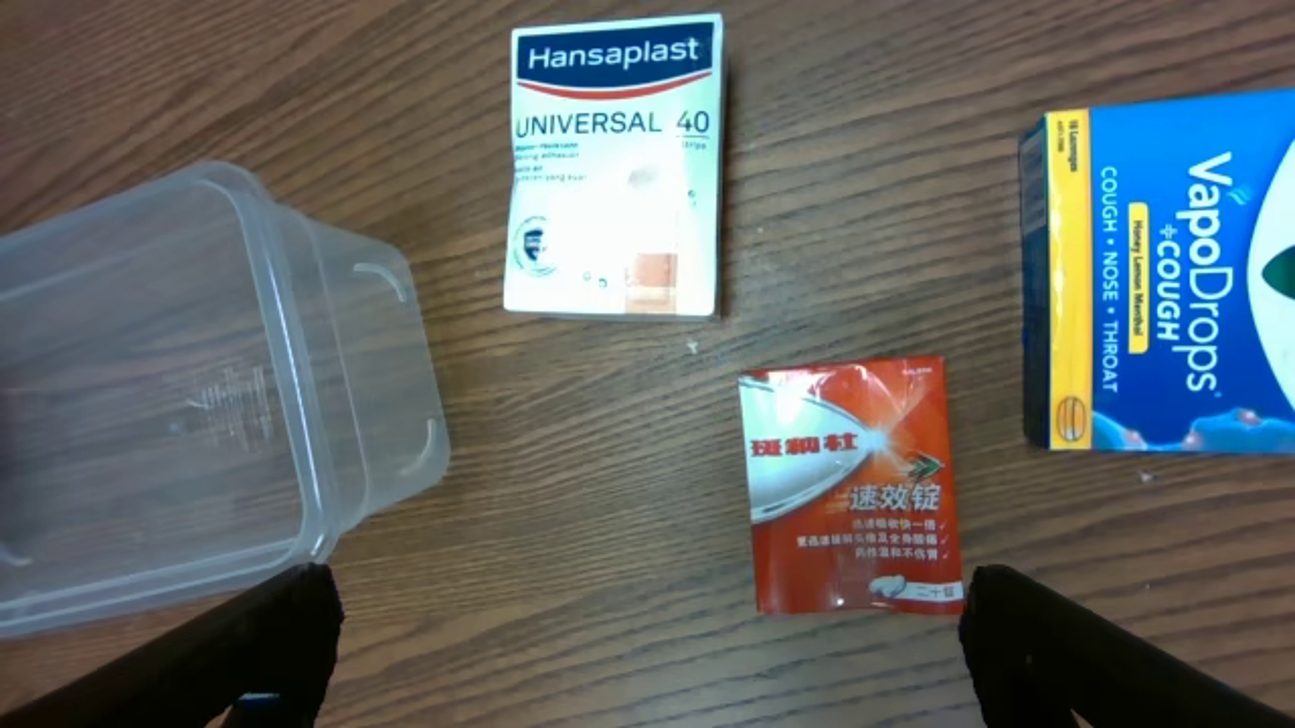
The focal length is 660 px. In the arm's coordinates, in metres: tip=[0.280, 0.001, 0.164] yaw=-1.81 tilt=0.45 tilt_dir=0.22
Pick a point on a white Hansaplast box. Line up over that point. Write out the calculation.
White Hansaplast box: at (618, 81)
Going straight down, the gripper lands at: (734, 435)
Offset right in the image ~ -0.039 m
Offset up in the image ~ 0.130 m
Image right, in the arm's axes = (cos(yaw), sin(yaw)) = (cos(-1.81), sin(-1.81)) = (-0.237, -0.972)
Image up, in the arm's axes = (-sin(yaw), cos(yaw)) = (0.972, -0.237)
Move = offset right * image right + offset up * image up = -0.039 * (-0.237, -0.972) + 0.130 * (0.972, -0.237) = (0.136, 0.007) m
New position = tip + move = (0.280, 0.001) + (0.136, 0.007) = (0.416, 0.008) m
Distance to move = sqrt(0.136**2 + 0.007**2) = 0.136 m
Already lined up (within 0.02 m)? 0.136 >= 0.02, so no
